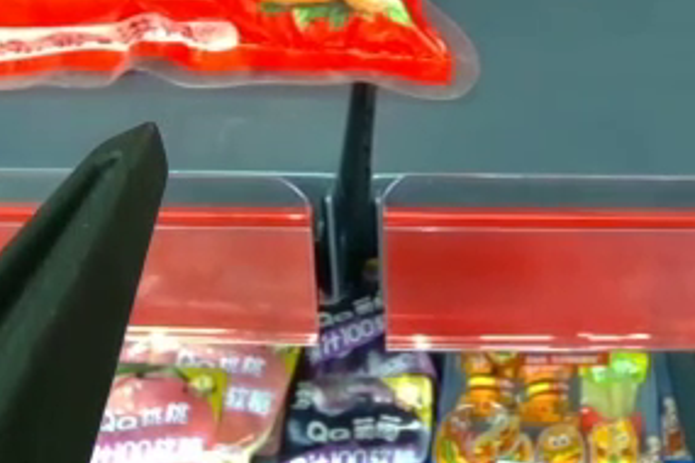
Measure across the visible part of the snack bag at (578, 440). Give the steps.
True span ≈ 16.3 cm
Edge pixels: (442, 421), (662, 452)
Span in the image = √((662 - 442)² + (452 - 421)²) = 222 px
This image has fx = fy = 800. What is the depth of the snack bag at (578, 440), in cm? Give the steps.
Depth = focal length · true span / span in the image = 800 · 16.3 / 222 = 58.7 cm
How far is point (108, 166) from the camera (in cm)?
11.4
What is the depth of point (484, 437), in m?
0.59
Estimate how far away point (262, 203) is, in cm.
22.3
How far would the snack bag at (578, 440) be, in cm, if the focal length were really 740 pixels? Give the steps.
Depth = focal length · true span / span in the image = 740 · 16.3 / 222 = 54.3 cm
